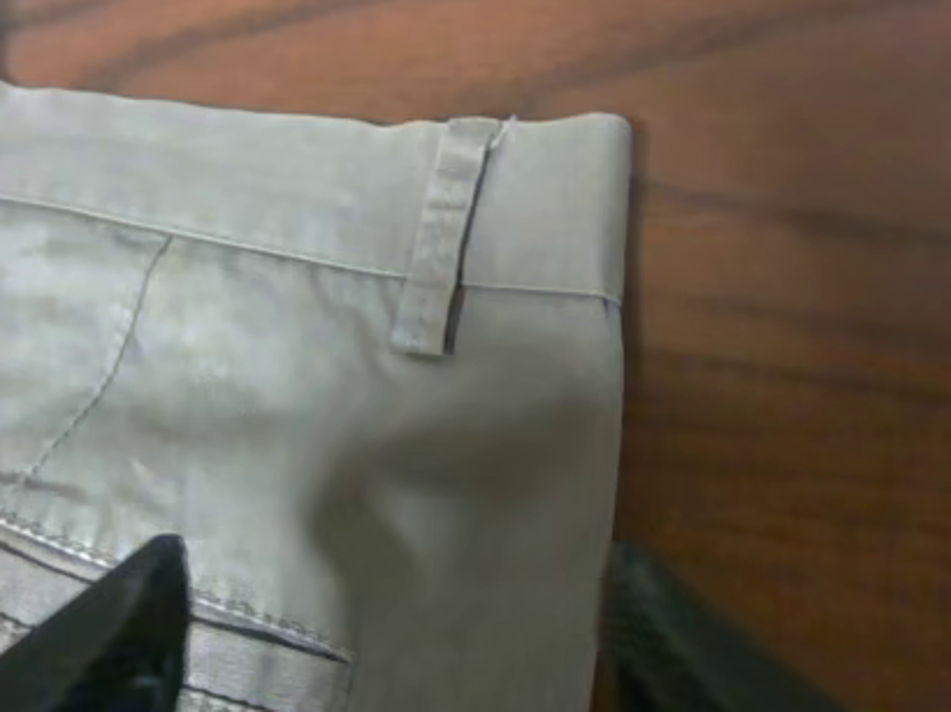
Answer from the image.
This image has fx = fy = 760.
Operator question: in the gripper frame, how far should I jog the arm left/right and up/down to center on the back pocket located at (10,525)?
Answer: Left: 0.080 m, down: 0.030 m.
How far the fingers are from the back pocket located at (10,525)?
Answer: 0.099 m.
